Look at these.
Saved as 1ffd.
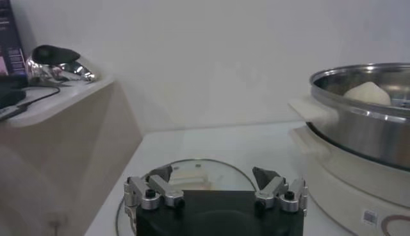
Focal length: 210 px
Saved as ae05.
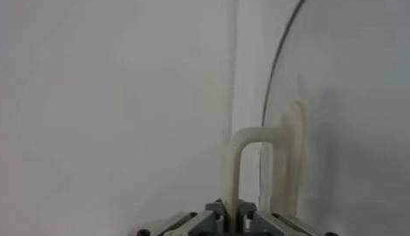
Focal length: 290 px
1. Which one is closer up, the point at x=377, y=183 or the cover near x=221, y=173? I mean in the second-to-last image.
The point at x=377, y=183
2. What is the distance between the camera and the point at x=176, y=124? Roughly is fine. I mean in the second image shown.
Approx. 51 cm
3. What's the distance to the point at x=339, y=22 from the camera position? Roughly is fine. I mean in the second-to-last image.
Approx. 58 cm
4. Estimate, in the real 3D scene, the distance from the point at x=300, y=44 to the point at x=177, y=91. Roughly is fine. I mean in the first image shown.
Approx. 40 cm
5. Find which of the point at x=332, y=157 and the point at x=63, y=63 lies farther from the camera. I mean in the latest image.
The point at x=63, y=63
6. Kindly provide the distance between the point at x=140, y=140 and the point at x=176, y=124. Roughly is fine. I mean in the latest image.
Approx. 7 cm
